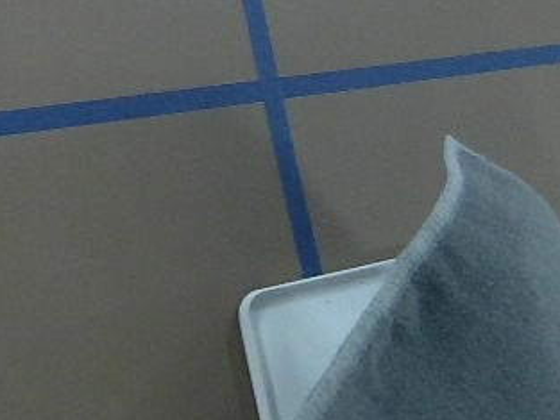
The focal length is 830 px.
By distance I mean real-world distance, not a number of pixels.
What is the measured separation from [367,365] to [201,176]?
107 millimetres

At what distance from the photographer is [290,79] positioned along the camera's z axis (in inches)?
14.69

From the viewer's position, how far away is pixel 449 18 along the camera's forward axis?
41.3 cm

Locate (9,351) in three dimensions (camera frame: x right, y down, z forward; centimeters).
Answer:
(-10.2, 5.4, 31.0)

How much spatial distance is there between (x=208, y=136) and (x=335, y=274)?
0.08 metres

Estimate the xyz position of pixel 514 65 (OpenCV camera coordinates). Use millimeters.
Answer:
(116, -73, 426)

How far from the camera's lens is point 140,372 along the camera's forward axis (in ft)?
1.08

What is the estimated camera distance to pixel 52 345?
1.041 ft

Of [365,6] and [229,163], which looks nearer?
[229,163]

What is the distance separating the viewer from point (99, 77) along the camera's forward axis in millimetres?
336

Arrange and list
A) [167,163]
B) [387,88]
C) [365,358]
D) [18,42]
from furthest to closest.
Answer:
[387,88] > [167,163] > [18,42] > [365,358]

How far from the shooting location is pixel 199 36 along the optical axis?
1.170ft

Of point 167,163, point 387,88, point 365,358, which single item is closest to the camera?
point 365,358

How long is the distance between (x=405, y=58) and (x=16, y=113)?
185mm

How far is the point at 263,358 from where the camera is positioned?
350mm

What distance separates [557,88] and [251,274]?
194mm

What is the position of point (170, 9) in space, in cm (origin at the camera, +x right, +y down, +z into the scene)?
(-4.7, -8.6, 35.2)

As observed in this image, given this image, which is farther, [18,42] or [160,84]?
[160,84]

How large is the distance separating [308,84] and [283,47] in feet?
0.07

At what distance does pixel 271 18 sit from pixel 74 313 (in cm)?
15.7

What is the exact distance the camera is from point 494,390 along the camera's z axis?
12.38 inches

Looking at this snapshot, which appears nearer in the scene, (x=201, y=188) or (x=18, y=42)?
(x=18, y=42)

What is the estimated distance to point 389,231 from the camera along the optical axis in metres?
0.39
